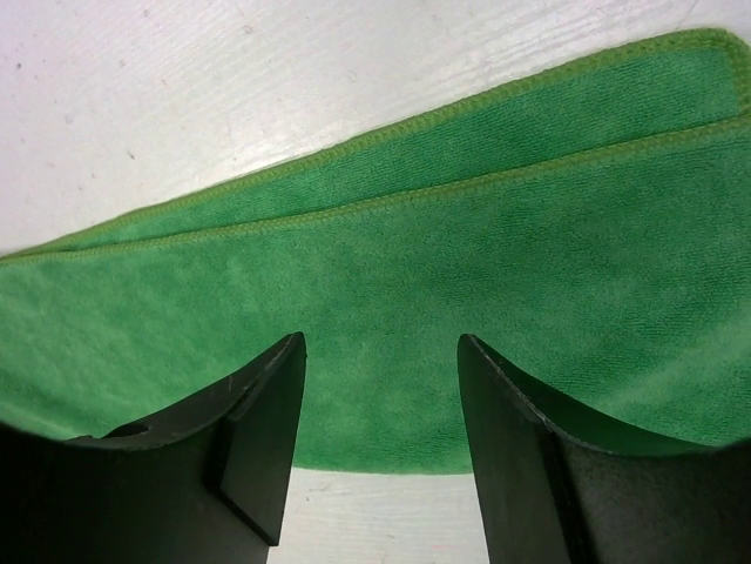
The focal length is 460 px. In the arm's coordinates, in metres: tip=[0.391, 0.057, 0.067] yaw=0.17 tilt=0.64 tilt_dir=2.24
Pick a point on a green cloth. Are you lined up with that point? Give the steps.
Green cloth: pixel (559, 216)
Spot straight below the gripper: (424, 293)
Offset right in the picture ≈ 0.051 m
Offset up in the picture ≈ 0.036 m
Picture right, in the arm's axes = (cos(yaw), sin(yaw)) = (cos(0.17), sin(0.17)) = (0.986, 0.169)
Picture up, in the arm's axes = (-sin(yaw), cos(yaw)) = (-0.169, 0.986)
Move = offset right × picture right + offset up × picture up = 0.051 × (0.986, 0.169) + 0.036 × (-0.169, 0.986) = (0.044, 0.044) m
Target = tip + move = (0.391, 0.057) + (0.044, 0.044) = (0.435, 0.101) m
Distance to move = √(0.044² + 0.044²) = 0.062 m
Lined up (within 0.02 m)? 0.062 ≥ 0.02, so no
